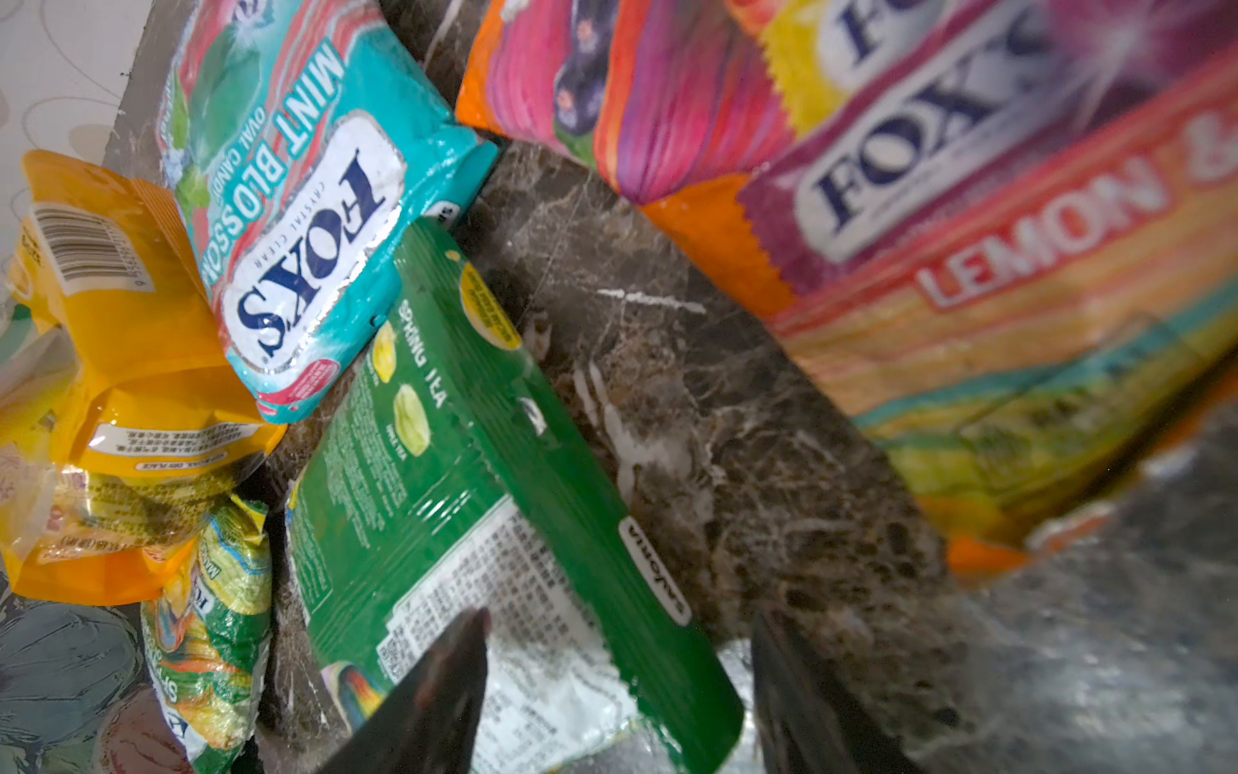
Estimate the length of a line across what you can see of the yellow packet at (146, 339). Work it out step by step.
Real size: about 19.5 cm
Edge pixels: (130, 601), (156, 186)
Size in pixels = sqrt((156 - 130)^2 + (601 - 186)^2) = 416 px
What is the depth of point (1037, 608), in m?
0.073
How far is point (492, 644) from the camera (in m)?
0.102
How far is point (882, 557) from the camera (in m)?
0.085
